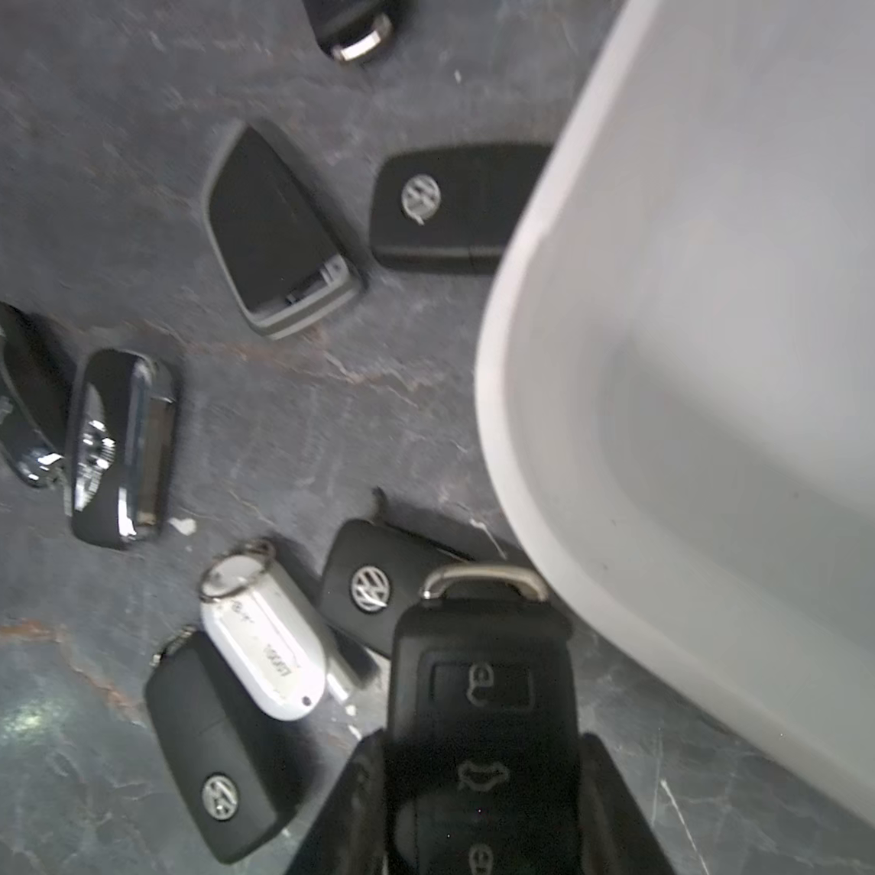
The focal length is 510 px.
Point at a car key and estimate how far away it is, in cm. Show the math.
Position in the image: (225, 750)
Edges: (168, 766), (268, 716)
Span in pixels = sqrt((268 - 168)^2 + (766 - 716)^2) = 112 px
Physical span ≈ 3.5 cm
Distance from the camera = focal length * physical span / span in pixels = 510 * 3.5 / 112 = 15.9 cm
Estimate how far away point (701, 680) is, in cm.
8.2
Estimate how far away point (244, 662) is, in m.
0.165
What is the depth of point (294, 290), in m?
0.167
